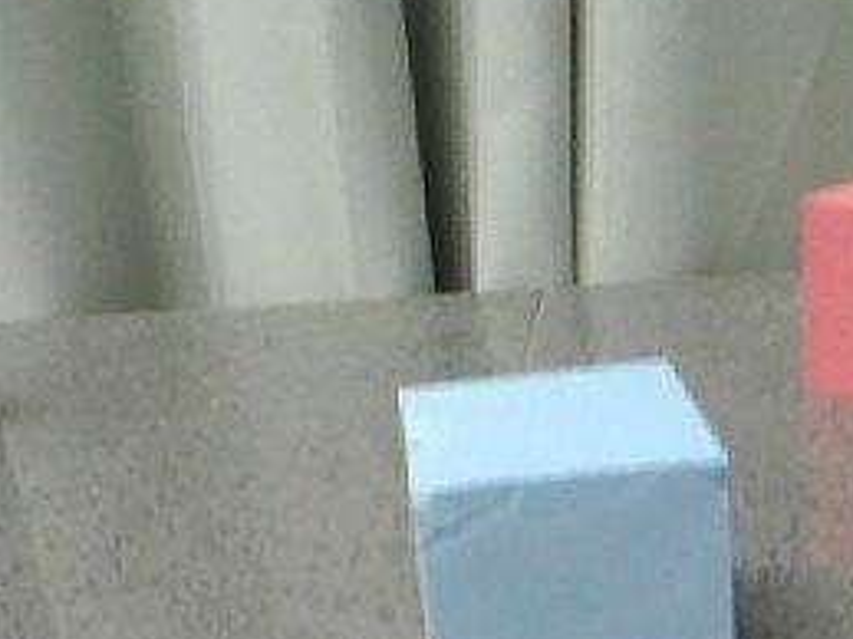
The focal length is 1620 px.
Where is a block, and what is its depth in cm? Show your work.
Pixel: (571, 489)
Opposite edges: (423, 580), (728, 545)
Size in pixels = sqrt((728 - 423)^2 + (580 - 545)^2) = 307 px
True size: about 5.9 cm
Distance from the camera = focal length * true size / size in pixels = 1620 * 5.9 / 307 = 31.1 cm
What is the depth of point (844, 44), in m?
0.616
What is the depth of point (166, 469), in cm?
49.4
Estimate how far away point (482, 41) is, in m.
0.601
